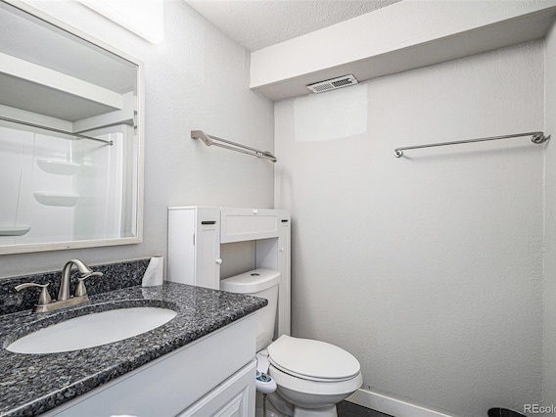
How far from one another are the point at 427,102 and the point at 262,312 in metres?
1.53

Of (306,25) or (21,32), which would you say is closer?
(21,32)

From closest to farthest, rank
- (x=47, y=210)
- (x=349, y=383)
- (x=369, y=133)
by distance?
(x=47, y=210) < (x=349, y=383) < (x=369, y=133)

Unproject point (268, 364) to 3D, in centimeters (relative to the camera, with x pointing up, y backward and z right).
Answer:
(-77, -141, -5)

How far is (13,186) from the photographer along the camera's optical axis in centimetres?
88

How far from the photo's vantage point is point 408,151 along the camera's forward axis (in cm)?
172

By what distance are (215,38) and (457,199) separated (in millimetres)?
1641

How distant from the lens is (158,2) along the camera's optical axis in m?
1.29

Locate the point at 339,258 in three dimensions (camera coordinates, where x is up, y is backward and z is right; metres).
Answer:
(-0.33, -1.91, 0.40)

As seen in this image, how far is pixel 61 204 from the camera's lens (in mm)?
987

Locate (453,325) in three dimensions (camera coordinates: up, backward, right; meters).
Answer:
(-0.64, -1.58, 0.96)

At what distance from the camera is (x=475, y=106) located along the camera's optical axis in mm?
1560

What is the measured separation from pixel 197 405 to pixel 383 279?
51.9 inches

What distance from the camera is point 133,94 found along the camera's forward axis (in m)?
1.21

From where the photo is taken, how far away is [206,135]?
150 centimetres

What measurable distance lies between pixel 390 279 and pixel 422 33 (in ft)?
4.36

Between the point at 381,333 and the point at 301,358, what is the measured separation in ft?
1.98

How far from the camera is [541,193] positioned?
1415 mm

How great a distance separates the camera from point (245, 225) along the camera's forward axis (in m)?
1.60

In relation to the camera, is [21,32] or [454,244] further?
[454,244]

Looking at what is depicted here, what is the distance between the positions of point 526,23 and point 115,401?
6.62ft

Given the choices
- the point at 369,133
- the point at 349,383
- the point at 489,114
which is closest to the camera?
the point at 349,383

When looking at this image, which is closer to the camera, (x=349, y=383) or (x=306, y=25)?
(x=349, y=383)
